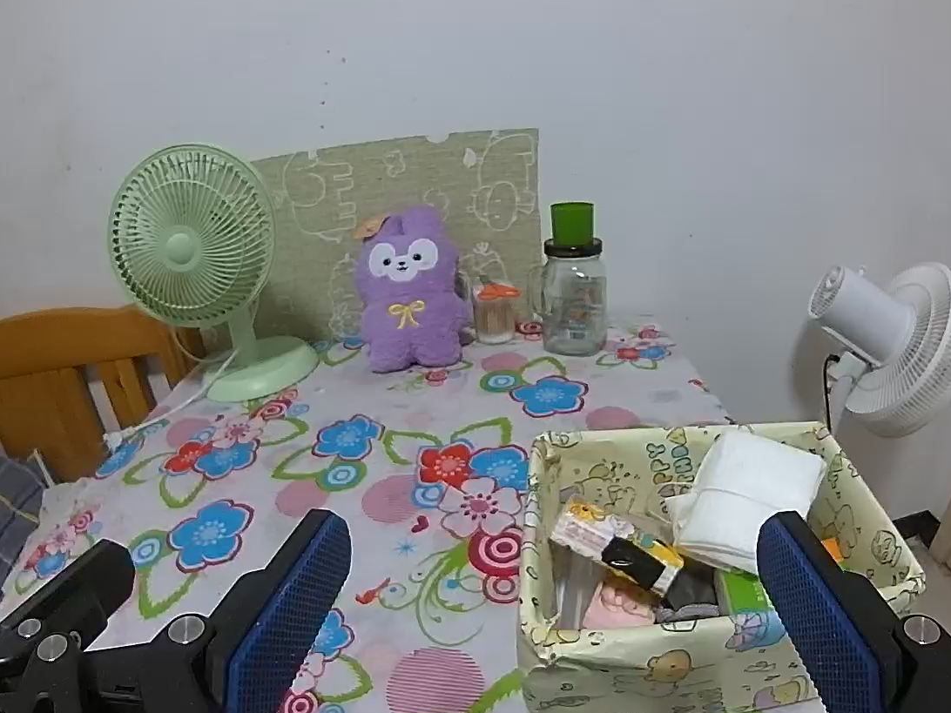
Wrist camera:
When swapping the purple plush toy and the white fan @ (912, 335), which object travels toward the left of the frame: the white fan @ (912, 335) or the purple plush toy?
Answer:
the white fan
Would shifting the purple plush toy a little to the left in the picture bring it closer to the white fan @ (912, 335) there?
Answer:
no
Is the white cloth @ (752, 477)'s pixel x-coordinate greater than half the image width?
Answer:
yes
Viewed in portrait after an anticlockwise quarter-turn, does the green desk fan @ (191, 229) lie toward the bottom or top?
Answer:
bottom
